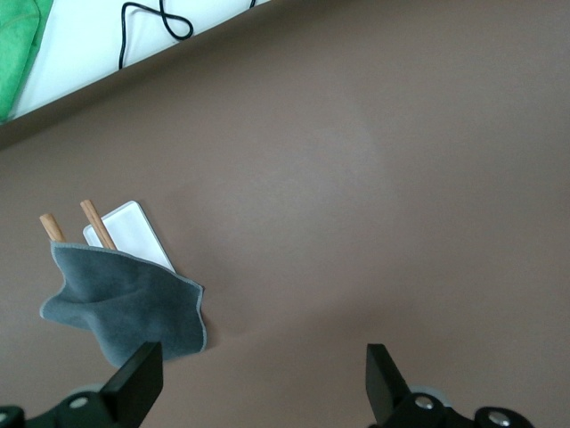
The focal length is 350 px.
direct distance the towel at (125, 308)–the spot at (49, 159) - 0.327 m
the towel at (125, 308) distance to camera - 0.440 m
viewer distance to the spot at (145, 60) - 0.579 m
